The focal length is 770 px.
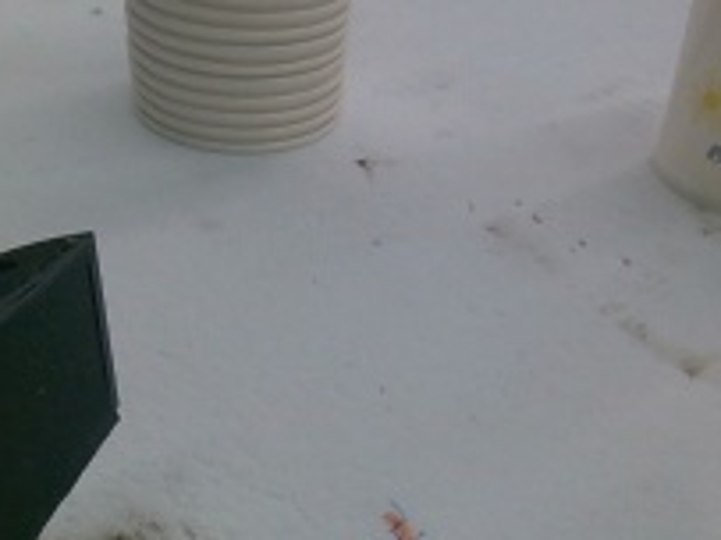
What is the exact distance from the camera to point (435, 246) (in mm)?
224

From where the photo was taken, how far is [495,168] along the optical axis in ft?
0.871

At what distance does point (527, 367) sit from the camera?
0.187m

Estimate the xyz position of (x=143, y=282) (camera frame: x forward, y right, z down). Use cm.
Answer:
(19.8, -5.4, 0.3)

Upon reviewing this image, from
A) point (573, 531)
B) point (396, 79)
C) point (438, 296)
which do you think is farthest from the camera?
point (396, 79)

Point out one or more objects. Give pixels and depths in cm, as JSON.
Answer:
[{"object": "small orange scrap", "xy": [399, 538], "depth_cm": 14.6}]

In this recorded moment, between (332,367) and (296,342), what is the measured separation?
0.037 ft

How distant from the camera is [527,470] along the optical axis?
162 mm

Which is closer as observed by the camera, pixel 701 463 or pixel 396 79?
pixel 701 463

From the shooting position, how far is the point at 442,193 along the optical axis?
249 mm

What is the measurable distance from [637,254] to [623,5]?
0.267m

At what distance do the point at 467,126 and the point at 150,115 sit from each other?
0.113 metres

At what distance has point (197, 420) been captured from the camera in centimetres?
16.4

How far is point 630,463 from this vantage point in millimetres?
166

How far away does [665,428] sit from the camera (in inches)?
6.92

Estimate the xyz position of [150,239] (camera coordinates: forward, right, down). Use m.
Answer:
(0.213, -0.056, -0.008)

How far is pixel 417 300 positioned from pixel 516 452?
53mm

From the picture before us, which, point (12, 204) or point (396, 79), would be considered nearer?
point (12, 204)
